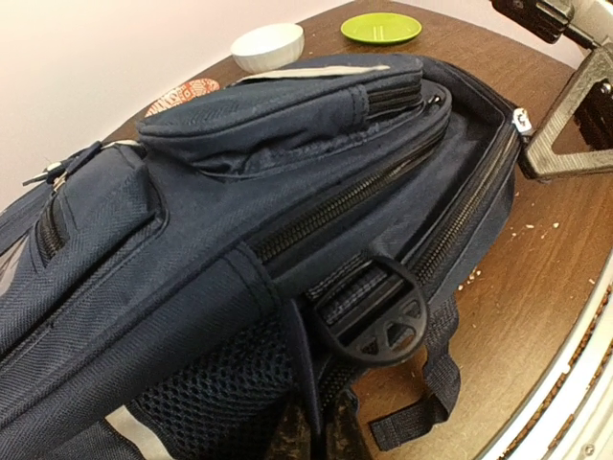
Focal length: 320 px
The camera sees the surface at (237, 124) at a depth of 4 inches.
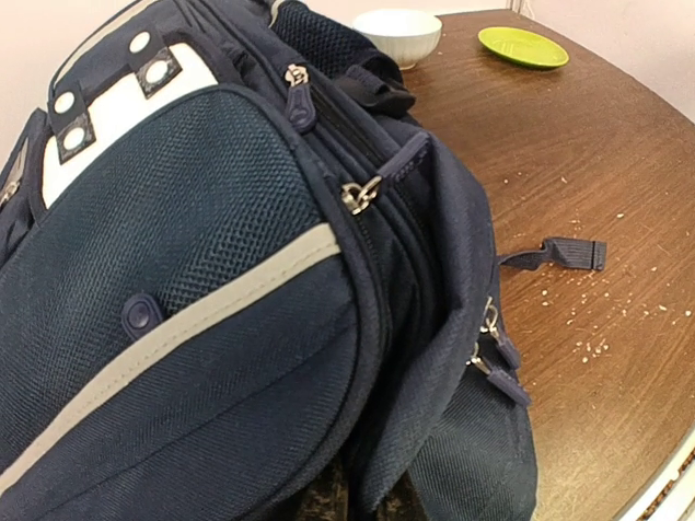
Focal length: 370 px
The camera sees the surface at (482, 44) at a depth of 20 inches.
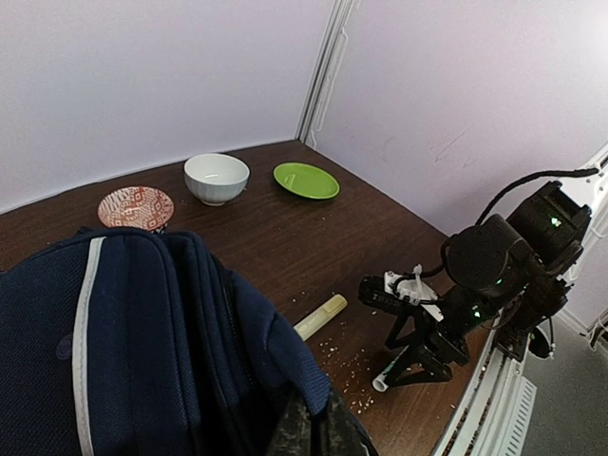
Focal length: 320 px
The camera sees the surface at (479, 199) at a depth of 28 inches.
